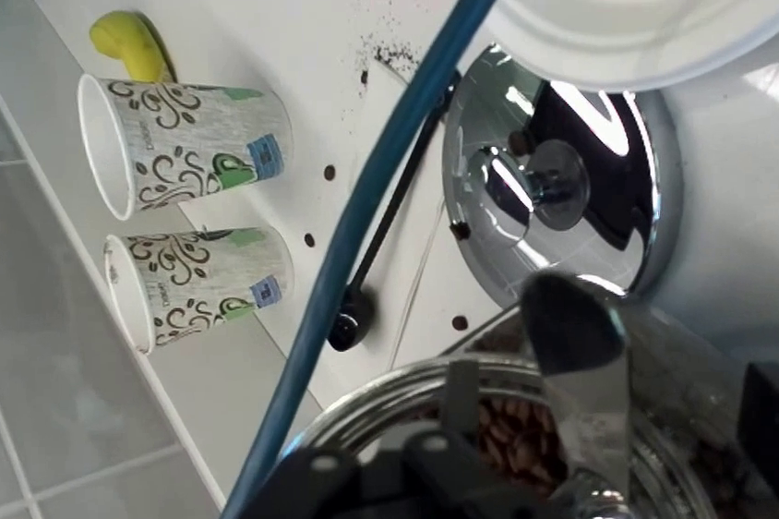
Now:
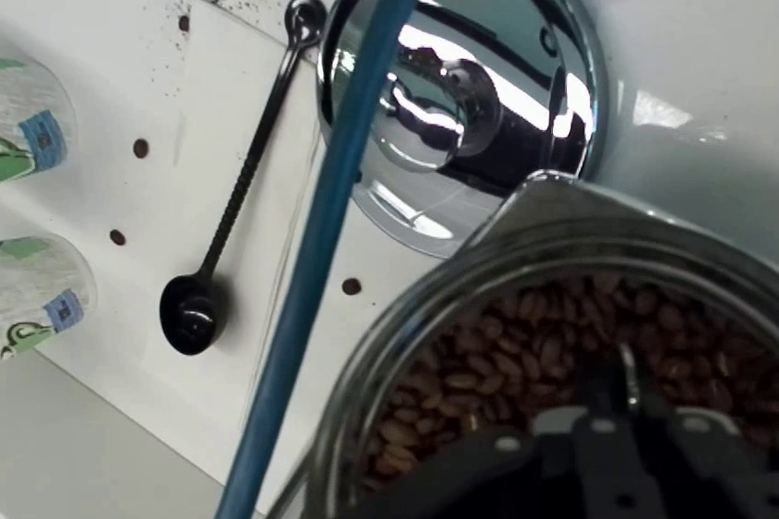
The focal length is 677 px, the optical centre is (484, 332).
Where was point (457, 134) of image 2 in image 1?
[531, 214]
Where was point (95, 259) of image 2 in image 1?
[294, 253]
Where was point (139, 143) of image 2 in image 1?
[329, 168]
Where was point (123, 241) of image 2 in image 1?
[312, 244]
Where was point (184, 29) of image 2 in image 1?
[363, 82]
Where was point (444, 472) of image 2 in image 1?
on the gripper
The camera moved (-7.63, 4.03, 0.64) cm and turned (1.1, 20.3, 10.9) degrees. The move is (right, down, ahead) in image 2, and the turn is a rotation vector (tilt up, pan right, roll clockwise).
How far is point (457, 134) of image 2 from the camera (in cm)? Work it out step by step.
Match in image 1: (531, 214)
Lens distortion: small
Without the rotation = (531, 214) rotated by (-1.1, -20.3, -10.9) degrees = (264, 239)
Disparity in x = 264 - 457 = -193 px
Pixels from centre = 264 - 484 = -220 px
Depth = (focal length × move right - pixels from centre × move ahead) / disparity = (677 × (-7.63) - (-220) × 0.64) / (-193) = (-5165.51 - (-140.8)) / (-193) = -5024.71 / (-193) = 26.0 cm
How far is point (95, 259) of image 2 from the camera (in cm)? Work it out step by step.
Match in image 1: (294, 253)
Lens distortion: small
Without the rotation = (294, 253) rotated by (-1.1, -20.3, -10.9) degrees = (-19, 323)
Disparity in x = -19 - 95 = -114 px
Pixels from centre = -19 - 484 = -503 px
Depth = (focal length × move right - pixels from centre × move ahead) / disparity = (677 × (-7.63) - (-503) × 0.64) / (-114) = (-5165.51 - (-321.92)) / (-114) = -4843.59 / (-114) = 42.5 cm
